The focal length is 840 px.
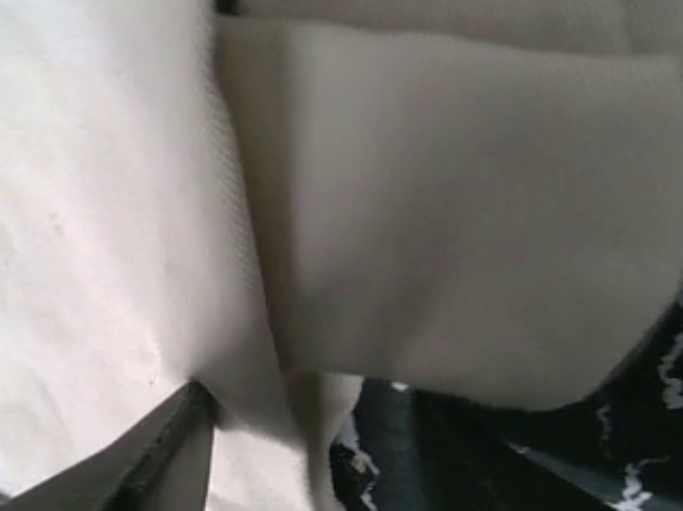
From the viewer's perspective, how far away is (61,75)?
5.20 inches

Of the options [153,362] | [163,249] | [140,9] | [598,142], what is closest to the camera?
[598,142]

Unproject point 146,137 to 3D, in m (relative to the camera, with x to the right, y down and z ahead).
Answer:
(-0.028, -0.017, 0.120)

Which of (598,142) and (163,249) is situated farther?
(163,249)

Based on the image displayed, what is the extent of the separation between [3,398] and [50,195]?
7.2 centimetres

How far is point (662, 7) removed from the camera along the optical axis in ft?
0.28

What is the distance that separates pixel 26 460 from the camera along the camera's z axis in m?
0.21

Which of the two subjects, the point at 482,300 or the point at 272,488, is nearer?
the point at 482,300

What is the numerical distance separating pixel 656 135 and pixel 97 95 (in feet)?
0.27

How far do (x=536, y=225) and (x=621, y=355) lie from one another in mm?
18

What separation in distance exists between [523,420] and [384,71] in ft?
0.24

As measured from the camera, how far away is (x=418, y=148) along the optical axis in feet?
0.32

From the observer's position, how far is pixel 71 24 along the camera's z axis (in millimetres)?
122

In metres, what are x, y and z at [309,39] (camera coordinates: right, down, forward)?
(-0.004, -0.025, 0.098)

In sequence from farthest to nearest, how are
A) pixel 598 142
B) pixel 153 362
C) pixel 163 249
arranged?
1. pixel 153 362
2. pixel 163 249
3. pixel 598 142

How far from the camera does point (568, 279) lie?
95 mm

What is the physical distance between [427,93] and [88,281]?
0.09 m

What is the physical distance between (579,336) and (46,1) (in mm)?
89

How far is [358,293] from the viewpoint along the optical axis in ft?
0.37

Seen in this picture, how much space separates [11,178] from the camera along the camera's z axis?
0.15m

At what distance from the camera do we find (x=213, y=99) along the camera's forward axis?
106mm

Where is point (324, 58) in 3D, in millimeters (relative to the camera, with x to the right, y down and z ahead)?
(-2, -23, 98)

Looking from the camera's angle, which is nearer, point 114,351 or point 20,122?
point 20,122
